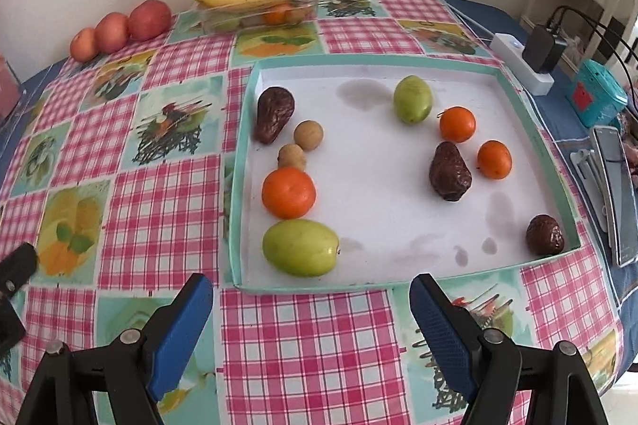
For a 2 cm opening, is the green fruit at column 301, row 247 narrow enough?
No
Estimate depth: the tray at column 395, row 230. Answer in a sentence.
In this image, the depth of the tray at column 395, row 230 is roughly 21.6 cm.
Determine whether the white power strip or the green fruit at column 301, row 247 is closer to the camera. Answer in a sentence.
Of the white power strip and the green fruit at column 301, row 247, nearest the camera position is the green fruit.
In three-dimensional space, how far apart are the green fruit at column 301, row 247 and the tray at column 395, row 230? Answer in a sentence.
The straight-line distance between the green fruit at column 301, row 247 and the tray at column 395, row 230 is 8.0 cm.
